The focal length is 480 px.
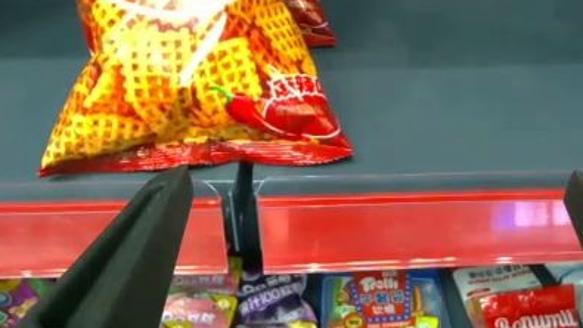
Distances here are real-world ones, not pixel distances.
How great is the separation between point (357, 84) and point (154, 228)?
194 mm

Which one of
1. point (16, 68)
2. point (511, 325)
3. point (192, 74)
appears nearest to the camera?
point (192, 74)

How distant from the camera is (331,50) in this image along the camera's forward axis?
1.013ft

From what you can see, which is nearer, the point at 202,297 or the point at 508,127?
the point at 508,127

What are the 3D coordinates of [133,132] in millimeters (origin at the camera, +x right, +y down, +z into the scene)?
(-64, -12, 214)

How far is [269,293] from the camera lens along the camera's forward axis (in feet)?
1.83

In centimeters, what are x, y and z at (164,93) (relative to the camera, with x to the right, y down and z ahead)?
(-5.0, -2.7, 20.6)

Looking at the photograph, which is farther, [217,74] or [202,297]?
[202,297]

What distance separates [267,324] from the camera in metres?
0.53

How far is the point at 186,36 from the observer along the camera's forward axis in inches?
8.09

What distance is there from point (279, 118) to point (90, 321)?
14.5cm

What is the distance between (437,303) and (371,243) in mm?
350

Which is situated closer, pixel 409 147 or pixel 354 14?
pixel 409 147

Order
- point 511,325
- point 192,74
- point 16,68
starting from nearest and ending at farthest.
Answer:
point 192,74 → point 16,68 → point 511,325

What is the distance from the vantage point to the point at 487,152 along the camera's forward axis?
0.22m

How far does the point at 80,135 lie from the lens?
21.5 cm

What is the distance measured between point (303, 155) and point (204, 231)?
0.181ft

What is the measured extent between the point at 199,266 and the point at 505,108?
17.4cm

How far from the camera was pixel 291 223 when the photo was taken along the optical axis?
0.21 m

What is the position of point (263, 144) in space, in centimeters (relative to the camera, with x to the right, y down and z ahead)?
(-1.2, -0.8, 22.5)

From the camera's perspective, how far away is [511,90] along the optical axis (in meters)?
0.26

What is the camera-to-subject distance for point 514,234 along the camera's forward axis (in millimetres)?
208

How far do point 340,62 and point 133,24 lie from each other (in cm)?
12.9
